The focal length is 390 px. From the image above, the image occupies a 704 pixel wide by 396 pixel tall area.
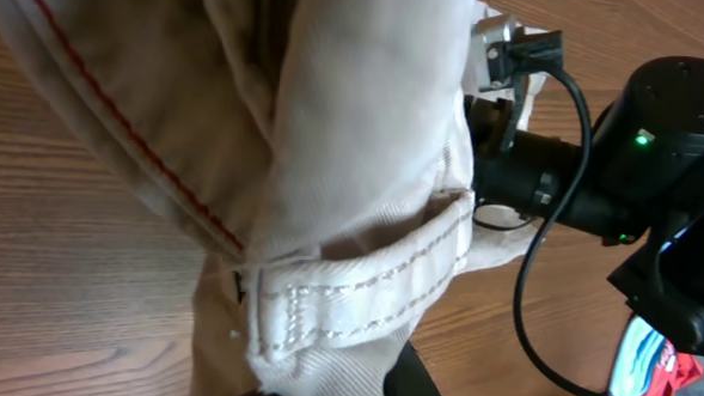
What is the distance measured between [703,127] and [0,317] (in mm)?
437

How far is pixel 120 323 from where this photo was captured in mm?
301

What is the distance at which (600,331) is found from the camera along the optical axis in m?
0.617

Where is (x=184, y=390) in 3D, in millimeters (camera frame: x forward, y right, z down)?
(338, -147, 169)

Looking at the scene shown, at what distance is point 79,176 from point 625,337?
80.2 cm

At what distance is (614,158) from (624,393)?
2.224 ft

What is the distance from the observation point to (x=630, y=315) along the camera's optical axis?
0.645m

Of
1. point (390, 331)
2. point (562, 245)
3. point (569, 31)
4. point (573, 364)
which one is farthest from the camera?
point (573, 364)

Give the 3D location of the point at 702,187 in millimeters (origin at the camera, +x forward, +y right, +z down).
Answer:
(198, 183, -6)

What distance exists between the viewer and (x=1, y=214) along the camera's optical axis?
0.253m

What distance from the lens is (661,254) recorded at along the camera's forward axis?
8.84 inches

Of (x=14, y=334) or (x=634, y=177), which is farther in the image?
(x=14, y=334)

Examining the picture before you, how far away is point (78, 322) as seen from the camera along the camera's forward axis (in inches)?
11.34

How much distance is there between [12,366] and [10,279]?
6.8cm

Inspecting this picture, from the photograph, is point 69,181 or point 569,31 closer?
point 69,181

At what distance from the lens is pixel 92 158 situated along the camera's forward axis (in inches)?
10.48

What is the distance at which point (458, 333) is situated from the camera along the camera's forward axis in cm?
47.1

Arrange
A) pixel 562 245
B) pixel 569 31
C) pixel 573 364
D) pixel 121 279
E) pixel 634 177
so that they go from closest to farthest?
1. pixel 634 177
2. pixel 121 279
3. pixel 569 31
4. pixel 562 245
5. pixel 573 364

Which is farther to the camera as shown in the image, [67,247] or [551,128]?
[551,128]

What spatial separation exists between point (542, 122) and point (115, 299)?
1.488ft

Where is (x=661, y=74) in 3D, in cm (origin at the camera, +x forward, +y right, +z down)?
(20.2, 16.4, -6.5)

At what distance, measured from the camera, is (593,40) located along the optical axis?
44.2 centimetres

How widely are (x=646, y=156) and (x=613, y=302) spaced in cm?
51.7
